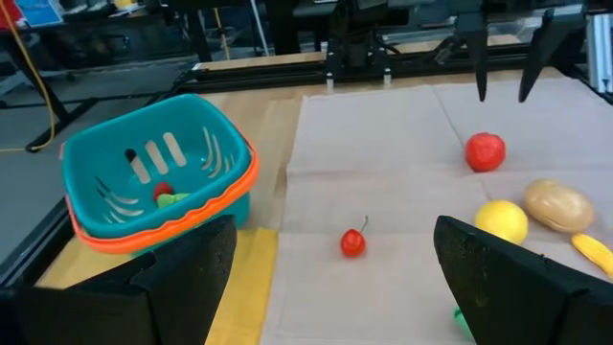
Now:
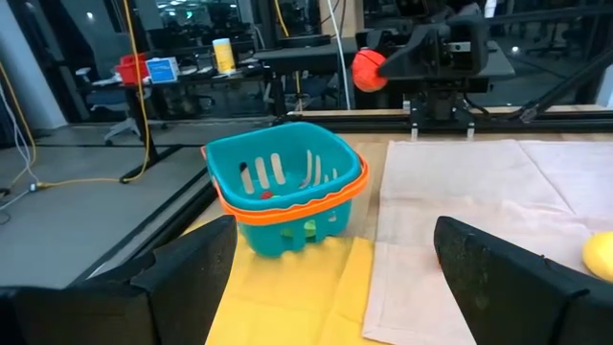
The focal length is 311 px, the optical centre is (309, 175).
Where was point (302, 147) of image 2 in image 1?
[197, 123]
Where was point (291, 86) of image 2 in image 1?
[211, 20]
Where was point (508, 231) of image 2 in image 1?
[413, 201]
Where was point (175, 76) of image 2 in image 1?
[60, 16]
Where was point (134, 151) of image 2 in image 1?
[38, 112]
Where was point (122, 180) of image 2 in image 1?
[29, 149]
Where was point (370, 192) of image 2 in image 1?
[277, 167]
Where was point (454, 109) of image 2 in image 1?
[370, 54]
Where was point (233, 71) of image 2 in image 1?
[134, 6]
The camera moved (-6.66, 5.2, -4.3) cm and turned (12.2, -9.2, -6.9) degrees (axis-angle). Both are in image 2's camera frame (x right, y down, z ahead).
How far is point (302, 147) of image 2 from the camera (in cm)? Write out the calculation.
Same point in image 1: (197, 123)
Lens distortion: small
With the camera's turn undone = (197, 123) rotated by (-12.2, 9.2, 6.9) degrees = (255, 181)
Disparity in x = 255 - 302 = -47 px
Pixels from centre = 255 - 309 = -54 px
Depth = (focal length * move right - pixels from centre * move ahead) / disparity = (311 * (-6.66) - (-54) * (-4.3)) / (-47) = (-2071.26 - 232.2) / (-47) = -2303.46 / (-47) = 49.0 cm
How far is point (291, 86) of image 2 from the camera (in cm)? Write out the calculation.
Same point in image 1: (211, 20)
Lens distortion: small
With the camera's turn undone = (211, 20) rotated by (-12.2, 9.2, 6.9) degrees = (282, 93)
Disparity in x = 282 - 291 = -9 px, too small to triangulate
Depth by eye ≈ 253.3 cm
